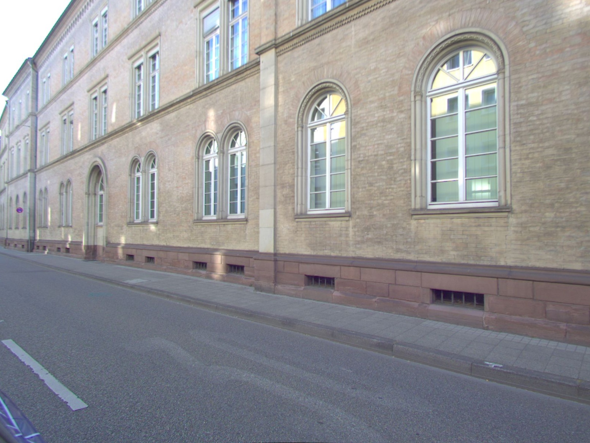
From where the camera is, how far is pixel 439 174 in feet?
22.4

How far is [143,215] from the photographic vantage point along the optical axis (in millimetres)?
14758

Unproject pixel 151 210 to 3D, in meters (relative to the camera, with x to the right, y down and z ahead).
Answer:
(-5.73, -0.41, 14.64)

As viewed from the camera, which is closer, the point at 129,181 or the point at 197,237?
the point at 197,237

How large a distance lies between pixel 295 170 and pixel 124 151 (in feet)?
35.7

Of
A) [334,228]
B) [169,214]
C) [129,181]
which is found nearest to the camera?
[334,228]

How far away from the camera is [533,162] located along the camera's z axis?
527cm

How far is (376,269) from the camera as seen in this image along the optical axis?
682 centimetres

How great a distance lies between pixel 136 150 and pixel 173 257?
5.32 meters

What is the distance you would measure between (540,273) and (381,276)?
2.51 m

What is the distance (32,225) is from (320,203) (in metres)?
27.5

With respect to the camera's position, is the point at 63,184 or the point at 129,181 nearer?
the point at 129,181

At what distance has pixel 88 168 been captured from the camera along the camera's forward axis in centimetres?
1925

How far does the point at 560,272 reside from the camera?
499cm

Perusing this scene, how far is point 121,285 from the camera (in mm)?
10862

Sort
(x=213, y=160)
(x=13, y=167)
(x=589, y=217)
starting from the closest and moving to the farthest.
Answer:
1. (x=589, y=217)
2. (x=213, y=160)
3. (x=13, y=167)

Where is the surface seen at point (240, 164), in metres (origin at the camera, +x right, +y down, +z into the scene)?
(-1.60, -1.62, 10.75)

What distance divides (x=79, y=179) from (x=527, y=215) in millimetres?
21678

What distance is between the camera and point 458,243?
19.4 ft

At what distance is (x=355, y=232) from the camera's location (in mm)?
7307

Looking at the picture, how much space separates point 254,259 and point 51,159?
22485 mm

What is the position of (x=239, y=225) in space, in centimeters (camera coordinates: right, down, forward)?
(-156, 11, 1033)

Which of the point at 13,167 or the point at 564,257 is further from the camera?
the point at 13,167
